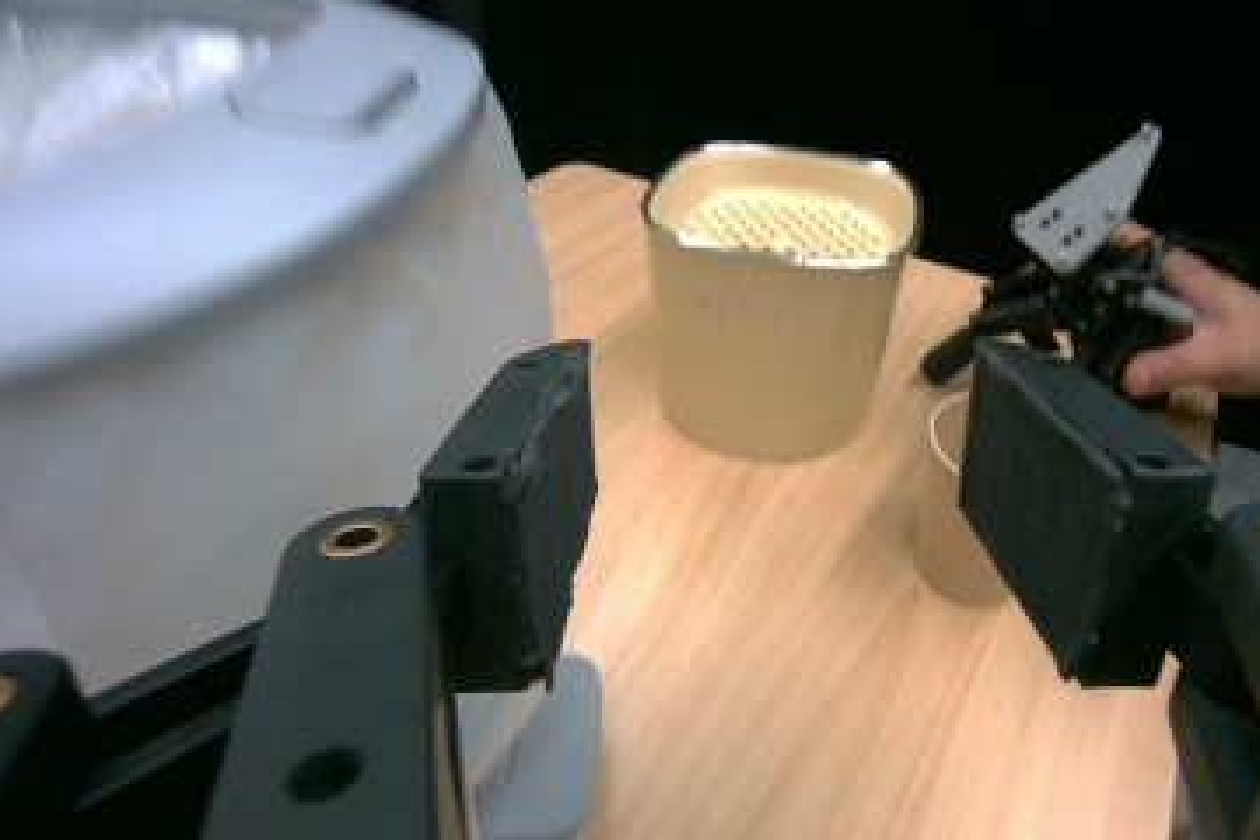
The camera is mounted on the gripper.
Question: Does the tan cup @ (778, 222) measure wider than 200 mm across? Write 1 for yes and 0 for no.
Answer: 0

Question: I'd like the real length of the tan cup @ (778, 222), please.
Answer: 189 mm

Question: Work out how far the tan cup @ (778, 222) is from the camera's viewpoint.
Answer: 438 mm

